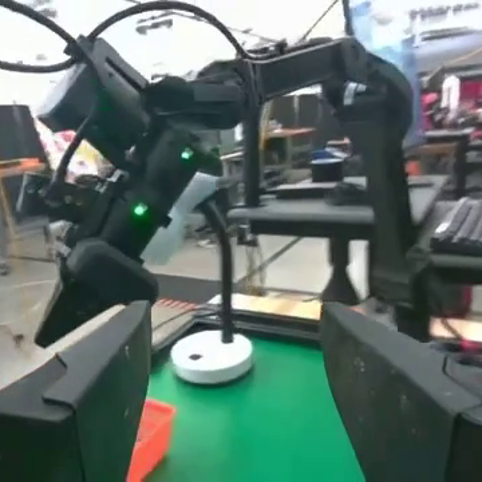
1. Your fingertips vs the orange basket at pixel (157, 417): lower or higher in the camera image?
Higher
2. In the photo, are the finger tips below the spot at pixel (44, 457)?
No
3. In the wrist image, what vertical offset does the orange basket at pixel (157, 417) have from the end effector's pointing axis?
Down: 12.1 inches
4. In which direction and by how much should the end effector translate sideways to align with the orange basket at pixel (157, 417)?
Left: 2.3 inches
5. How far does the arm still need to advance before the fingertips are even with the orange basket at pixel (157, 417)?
12.3 inches
